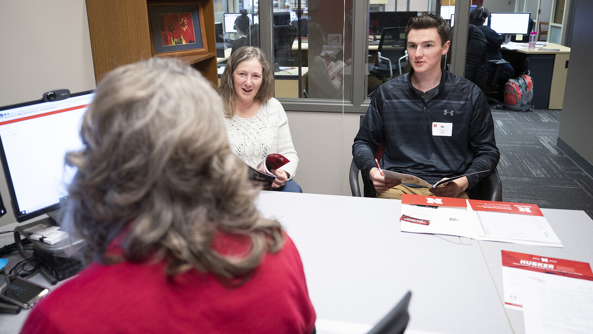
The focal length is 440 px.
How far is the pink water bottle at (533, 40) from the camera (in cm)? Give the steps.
Edge pixels: (533, 31), (531, 50)
Physical size ≈ 29.5 cm
Size in the image = √((533 − 531)² + (50 − 31)²) = 19 px
Depth = focal length × physical size / size in the image = 440 × 29.5 / 19 = 683.2 cm
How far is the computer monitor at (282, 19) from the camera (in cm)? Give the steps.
Edge pixels: (273, 18), (290, 18)
Physical size ≈ 12.6 cm
Size in the image = 290 − 273 = 17 px
Depth = focal length × physical size / size in the image = 440 × 12.6 / 17 = 326.1 cm
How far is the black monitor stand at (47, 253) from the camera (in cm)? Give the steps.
Edge pixels: (24, 224), (77, 273)
Physical size ≈ 20.9 cm
Size in the image = √((77 − 24)² + (273 − 224)²) = 72 px
Depth = focal length × physical size / size in the image = 440 × 20.9 / 72 = 127.7 cm
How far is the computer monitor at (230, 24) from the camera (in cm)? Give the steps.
Edge pixels: (223, 23), (252, 23)
Physical size ≈ 21.3 cm
Size in the image = 252 − 223 = 29 px
Depth = focal length × physical size / size in the image = 440 × 21.3 / 29 = 323.2 cm
